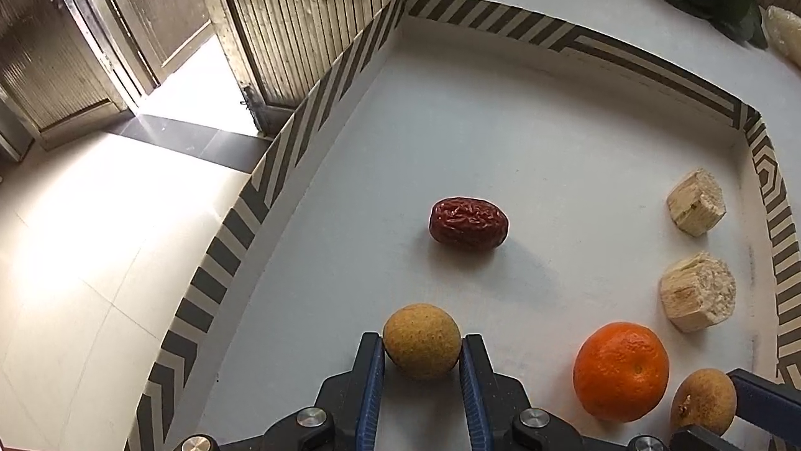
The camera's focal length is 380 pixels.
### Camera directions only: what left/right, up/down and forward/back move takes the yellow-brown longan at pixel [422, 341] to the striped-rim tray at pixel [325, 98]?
4.0 cm left, then 9.0 cm up, then 3.4 cm forward.

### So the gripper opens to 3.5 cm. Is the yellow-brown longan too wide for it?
No.

